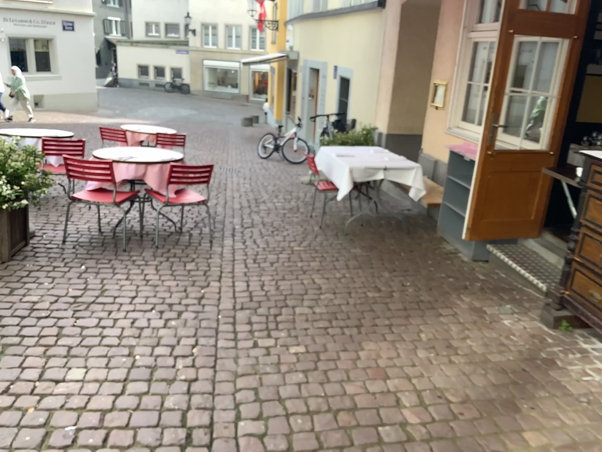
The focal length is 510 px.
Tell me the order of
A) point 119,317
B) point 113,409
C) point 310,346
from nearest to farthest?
point 113,409
point 310,346
point 119,317

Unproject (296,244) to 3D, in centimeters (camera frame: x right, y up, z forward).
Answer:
(0, -17, 469)

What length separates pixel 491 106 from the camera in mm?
3725

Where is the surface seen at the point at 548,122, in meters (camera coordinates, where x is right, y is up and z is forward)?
(1.98, 0.82, 3.97)

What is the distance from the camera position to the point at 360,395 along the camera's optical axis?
2301 millimetres

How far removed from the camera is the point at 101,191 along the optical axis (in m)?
4.08

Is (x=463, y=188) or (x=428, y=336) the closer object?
(x=428, y=336)

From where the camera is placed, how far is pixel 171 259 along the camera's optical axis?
414cm

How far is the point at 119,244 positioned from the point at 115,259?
16.1 inches

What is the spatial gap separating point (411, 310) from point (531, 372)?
87cm

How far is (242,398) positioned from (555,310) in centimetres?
199

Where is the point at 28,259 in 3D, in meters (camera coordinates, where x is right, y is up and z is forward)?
(-2.03, -0.25, 3.83)

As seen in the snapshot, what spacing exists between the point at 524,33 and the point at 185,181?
290 centimetres

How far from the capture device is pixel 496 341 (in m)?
2.89

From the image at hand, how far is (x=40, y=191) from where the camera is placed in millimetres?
3684

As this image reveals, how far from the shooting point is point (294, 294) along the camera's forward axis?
3514 millimetres

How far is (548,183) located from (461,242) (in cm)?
96

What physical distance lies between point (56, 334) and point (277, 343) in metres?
1.18

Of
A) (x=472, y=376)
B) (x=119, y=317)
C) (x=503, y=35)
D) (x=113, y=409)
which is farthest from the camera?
(x=503, y=35)

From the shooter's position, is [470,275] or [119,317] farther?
[470,275]

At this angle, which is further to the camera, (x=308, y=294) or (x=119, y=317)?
(x=308, y=294)

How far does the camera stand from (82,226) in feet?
16.0

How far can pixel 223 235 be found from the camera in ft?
16.1
